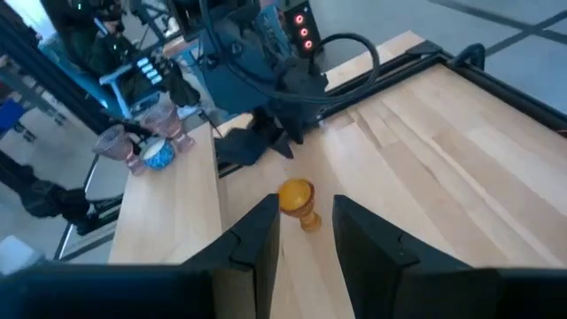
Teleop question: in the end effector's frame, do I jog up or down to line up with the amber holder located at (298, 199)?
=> down
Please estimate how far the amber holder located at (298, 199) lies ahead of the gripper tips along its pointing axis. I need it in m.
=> 0.306
